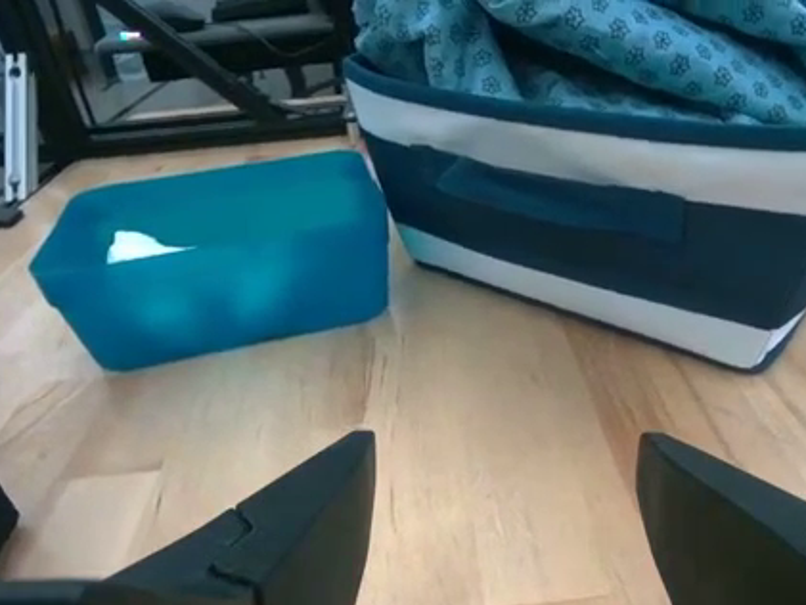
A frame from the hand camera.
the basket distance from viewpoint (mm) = 299
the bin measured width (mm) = 177
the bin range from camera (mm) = 322
